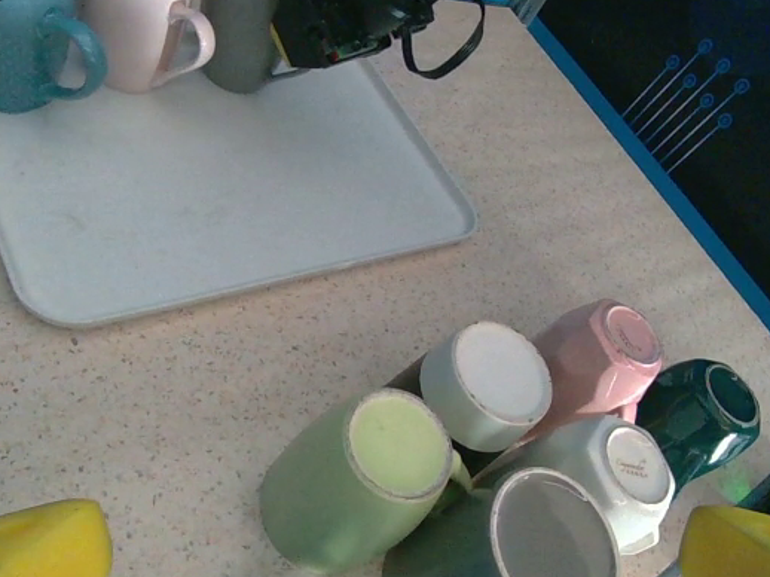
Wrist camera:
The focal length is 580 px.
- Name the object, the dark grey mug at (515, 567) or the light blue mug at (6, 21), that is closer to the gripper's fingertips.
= dark grey mug
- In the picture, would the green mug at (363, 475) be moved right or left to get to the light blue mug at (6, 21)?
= left
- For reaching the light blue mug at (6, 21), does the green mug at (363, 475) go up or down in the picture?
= up
